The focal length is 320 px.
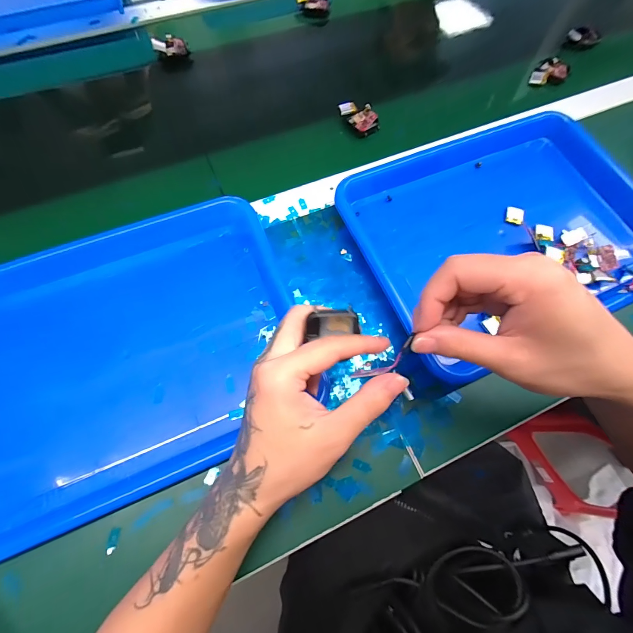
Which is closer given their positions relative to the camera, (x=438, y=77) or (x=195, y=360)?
(x=195, y=360)

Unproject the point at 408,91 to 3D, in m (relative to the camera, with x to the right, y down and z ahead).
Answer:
(0.344, -0.842, 1.197)

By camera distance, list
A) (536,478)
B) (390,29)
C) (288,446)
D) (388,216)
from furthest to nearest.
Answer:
1. (390,29)
2. (536,478)
3. (388,216)
4. (288,446)

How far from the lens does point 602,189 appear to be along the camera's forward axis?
38.4 cm

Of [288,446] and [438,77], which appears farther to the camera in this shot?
[438,77]

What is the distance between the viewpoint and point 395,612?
298 millimetres

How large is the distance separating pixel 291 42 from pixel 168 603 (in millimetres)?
1613

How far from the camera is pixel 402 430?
30.0cm

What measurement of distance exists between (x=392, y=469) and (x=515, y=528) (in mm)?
252

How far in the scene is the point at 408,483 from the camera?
0.284 m

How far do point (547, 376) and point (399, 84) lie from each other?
4.481ft

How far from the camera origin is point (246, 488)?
0.631ft

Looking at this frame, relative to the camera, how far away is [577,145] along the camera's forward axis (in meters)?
0.396

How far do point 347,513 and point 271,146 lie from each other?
66.71 inches

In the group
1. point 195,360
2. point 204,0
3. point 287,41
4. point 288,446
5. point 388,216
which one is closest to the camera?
point 288,446

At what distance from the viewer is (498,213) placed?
14.90 inches

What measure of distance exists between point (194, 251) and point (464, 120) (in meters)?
1.256

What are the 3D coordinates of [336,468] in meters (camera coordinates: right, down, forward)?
(0.018, 0.137, 0.288)

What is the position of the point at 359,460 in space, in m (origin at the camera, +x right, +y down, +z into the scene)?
(0.039, 0.132, 0.290)

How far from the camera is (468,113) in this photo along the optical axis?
45.91 inches

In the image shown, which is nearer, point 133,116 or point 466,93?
point 133,116

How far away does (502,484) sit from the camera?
1.408ft

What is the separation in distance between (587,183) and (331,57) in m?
1.200
